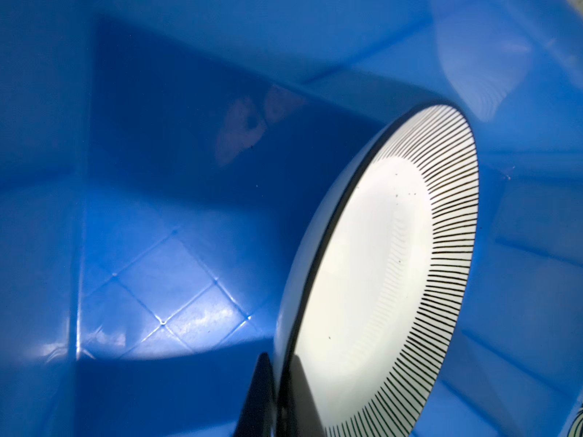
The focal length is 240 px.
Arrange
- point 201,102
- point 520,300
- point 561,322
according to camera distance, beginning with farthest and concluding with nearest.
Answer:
point 520,300 → point 561,322 → point 201,102

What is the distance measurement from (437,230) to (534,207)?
119 mm

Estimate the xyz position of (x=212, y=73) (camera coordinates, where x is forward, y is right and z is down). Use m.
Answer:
(0.115, -0.038, -0.064)

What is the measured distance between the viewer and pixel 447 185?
0.578ft

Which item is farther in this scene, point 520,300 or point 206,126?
point 520,300

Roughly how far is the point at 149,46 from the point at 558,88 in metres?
0.17

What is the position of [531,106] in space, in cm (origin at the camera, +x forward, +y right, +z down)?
(13.0, 11.6, -5.1)

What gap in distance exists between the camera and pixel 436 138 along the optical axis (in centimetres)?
14.6

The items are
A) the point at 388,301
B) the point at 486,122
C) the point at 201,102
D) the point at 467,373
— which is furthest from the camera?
the point at 467,373

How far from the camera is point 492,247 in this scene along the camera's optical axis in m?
0.26

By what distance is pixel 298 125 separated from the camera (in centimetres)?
14.1

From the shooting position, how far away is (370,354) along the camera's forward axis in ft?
0.59

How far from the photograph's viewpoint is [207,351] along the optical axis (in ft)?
0.49

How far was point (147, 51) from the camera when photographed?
0.10 metres

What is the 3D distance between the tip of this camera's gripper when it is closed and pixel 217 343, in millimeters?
74

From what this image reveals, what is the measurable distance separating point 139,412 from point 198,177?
13.6cm

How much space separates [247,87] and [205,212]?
0.06 meters

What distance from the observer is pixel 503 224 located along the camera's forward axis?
256mm

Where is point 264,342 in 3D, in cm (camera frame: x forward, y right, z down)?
(16.8, -1.9, 8.1)

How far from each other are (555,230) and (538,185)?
3.9cm

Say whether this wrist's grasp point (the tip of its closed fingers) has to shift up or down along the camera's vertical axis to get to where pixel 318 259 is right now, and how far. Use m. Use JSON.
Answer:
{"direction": "up", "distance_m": 0.041}

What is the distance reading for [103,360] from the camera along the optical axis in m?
0.12

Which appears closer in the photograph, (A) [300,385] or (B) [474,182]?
(A) [300,385]

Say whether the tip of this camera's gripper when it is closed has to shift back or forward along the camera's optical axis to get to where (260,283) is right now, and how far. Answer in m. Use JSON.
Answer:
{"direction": "forward", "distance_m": 0.063}

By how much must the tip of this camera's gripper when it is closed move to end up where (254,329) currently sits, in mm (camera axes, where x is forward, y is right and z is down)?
(69, -17, 16)

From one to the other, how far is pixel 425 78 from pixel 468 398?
28.9 centimetres
